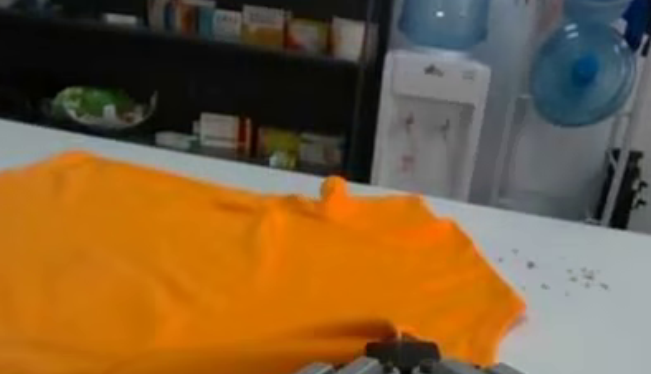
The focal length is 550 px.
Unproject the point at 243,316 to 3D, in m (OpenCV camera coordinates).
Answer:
(-0.060, 0.096, 0.404)

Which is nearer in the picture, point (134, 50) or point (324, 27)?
point (324, 27)

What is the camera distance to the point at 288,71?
1.94 m

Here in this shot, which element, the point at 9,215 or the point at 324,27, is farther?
the point at 324,27

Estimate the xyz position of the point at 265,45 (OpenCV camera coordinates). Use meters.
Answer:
(-0.183, -0.436, 1.754)

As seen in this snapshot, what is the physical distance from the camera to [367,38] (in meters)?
1.63

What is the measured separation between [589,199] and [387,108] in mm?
813

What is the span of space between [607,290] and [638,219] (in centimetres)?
156.7

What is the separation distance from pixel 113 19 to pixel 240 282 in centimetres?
176.9

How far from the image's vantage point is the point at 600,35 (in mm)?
1387

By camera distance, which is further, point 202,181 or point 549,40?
point 549,40

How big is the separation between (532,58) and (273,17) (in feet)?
2.75

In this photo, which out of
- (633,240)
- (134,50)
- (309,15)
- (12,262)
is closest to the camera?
(12,262)

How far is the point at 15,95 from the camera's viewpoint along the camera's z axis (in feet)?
6.94

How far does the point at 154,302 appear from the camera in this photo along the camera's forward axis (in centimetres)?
41.0

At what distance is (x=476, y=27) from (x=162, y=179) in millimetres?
1154

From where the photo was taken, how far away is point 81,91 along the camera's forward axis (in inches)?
77.88

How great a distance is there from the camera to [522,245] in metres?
0.57

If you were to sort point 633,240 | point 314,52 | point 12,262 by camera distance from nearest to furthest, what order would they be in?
1. point 12,262
2. point 633,240
3. point 314,52

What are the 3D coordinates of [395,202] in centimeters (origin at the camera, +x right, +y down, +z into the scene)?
(8.1, 1.8, 61.7)

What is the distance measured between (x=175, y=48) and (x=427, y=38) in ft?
3.10

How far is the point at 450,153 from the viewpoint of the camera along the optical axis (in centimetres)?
156.9

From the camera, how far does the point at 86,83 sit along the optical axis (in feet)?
7.13
